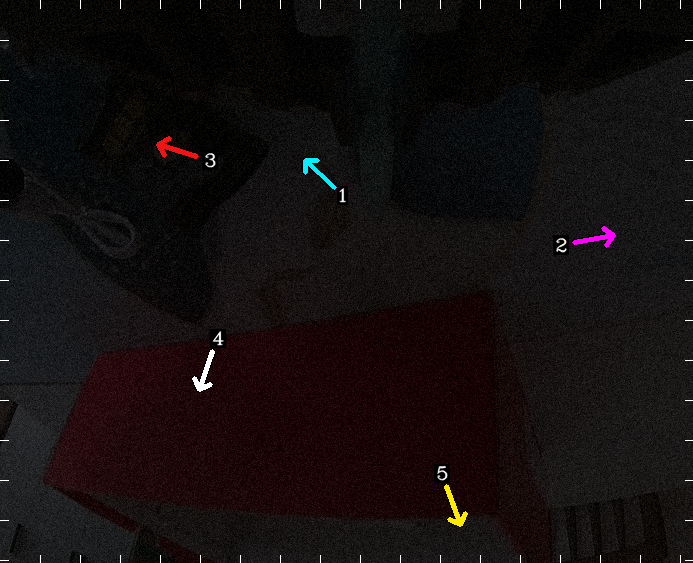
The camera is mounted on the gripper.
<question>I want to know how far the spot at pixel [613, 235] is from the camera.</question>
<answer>19.9 centimeters</answer>
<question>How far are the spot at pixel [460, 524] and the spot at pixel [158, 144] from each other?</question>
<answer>33.6 centimeters</answer>
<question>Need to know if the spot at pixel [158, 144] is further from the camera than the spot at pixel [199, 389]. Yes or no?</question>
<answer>No</answer>
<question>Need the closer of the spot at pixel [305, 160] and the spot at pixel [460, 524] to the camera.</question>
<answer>The spot at pixel [305, 160]</answer>
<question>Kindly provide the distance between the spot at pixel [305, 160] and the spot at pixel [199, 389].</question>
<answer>14.3 centimeters</answer>
